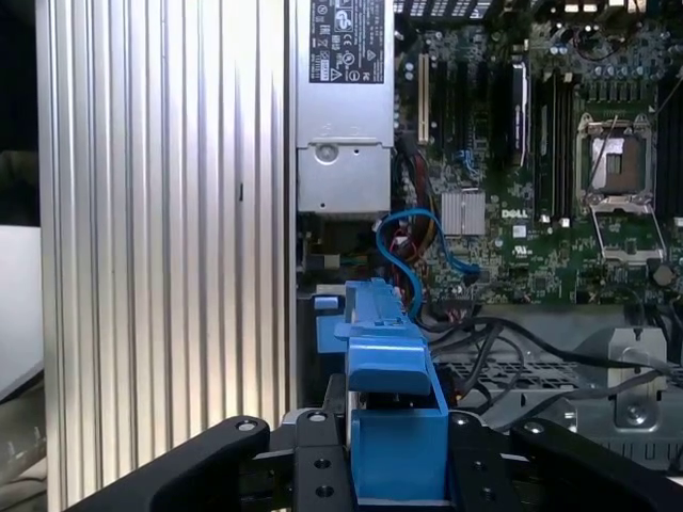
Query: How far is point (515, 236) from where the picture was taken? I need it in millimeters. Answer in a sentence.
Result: From the lens, point (515, 236) is about 428 millimeters away.
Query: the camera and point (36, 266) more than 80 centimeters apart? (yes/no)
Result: no
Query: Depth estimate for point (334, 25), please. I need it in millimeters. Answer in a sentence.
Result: Seen from the camera, point (334, 25) lies at a depth of 281 millimeters.
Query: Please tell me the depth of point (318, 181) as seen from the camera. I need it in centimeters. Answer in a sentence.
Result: In this image, the depth of point (318, 181) is roughly 28.5 centimeters.
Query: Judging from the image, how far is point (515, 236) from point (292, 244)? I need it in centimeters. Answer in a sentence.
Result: The distance from point (515, 236) to point (292, 244) is 25.7 centimeters.
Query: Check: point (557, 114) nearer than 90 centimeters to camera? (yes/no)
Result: yes
